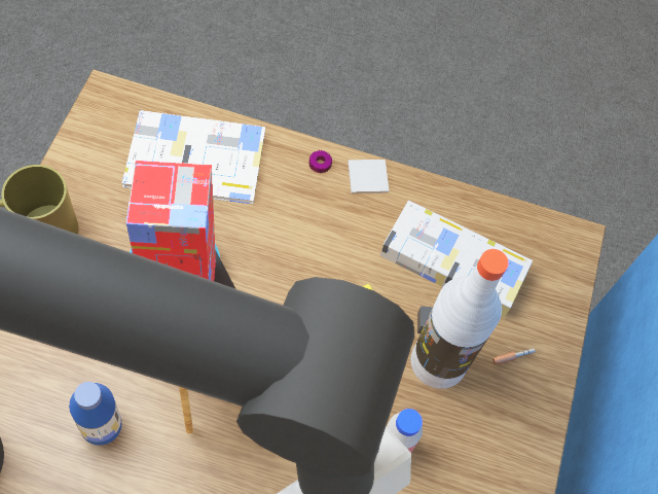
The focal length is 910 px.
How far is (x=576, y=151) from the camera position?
7.745 ft

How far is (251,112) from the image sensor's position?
232.8cm

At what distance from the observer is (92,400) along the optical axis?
1046 millimetres

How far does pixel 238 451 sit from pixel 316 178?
427 mm

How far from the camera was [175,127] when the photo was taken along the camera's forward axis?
4.483ft

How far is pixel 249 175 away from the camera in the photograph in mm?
1338

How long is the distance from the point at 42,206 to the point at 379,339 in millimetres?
845

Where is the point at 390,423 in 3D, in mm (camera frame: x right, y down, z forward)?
(74, 215, 1112)

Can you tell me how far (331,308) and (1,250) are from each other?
20.5 centimetres

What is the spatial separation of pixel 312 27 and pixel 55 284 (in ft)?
6.73

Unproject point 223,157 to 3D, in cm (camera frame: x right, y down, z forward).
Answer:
(-15.7, -13.3, 134.8)

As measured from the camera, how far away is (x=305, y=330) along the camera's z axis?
577mm

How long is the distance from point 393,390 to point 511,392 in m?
0.68

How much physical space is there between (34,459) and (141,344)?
0.67m

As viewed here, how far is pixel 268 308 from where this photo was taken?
1.897 feet

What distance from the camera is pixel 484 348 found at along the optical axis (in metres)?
1.25

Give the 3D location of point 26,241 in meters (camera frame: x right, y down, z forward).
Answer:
(-0.179, -0.003, 0.529)

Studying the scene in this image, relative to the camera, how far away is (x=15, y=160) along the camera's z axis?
219.9 centimetres
